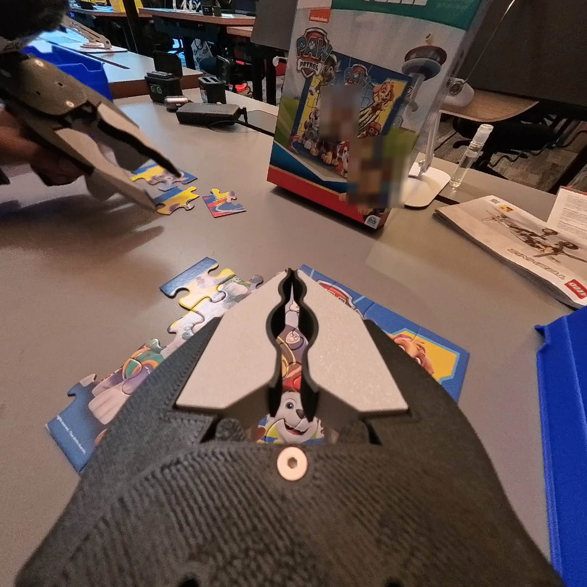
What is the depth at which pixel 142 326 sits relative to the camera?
8.30 inches

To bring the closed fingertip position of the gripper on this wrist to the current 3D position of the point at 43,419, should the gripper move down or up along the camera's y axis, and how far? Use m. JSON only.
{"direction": "down", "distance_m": 0.097}

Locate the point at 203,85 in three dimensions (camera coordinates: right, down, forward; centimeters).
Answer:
(-21.7, -50.3, 59.6)

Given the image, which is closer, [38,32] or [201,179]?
[38,32]

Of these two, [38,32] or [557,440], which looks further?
[38,32]

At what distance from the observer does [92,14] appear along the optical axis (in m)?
2.665

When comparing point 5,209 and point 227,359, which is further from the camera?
point 5,209

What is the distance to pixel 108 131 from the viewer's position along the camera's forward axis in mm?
284

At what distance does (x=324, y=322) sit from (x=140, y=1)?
4375 millimetres

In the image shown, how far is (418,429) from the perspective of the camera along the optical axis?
6.0 cm

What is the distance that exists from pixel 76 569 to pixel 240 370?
0.146 ft

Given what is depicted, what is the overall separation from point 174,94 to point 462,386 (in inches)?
32.54

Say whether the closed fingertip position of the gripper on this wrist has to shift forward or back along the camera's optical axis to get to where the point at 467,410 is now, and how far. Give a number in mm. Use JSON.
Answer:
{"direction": "forward", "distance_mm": 29}

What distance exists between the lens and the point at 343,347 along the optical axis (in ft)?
0.270

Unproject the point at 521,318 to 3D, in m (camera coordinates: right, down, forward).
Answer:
(0.223, 0.025, 0.241)

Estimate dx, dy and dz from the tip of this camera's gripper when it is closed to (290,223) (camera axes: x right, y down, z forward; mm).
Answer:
(-3, -77, 170)

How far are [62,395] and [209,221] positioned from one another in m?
0.224

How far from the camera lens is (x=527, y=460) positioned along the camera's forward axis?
163 millimetres

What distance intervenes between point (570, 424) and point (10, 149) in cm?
52.9

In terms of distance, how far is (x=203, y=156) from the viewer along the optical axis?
0.441 metres

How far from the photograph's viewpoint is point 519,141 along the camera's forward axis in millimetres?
1461

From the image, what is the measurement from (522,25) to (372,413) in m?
0.365

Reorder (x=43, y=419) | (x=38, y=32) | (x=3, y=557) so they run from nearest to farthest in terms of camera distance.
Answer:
(x=3, y=557), (x=43, y=419), (x=38, y=32)

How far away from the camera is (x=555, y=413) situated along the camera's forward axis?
6.90 inches

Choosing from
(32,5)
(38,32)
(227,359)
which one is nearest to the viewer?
(227,359)

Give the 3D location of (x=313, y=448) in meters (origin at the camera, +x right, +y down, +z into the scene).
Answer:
(0.004, 0.033, 0.053)

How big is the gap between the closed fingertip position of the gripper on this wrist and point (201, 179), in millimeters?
318
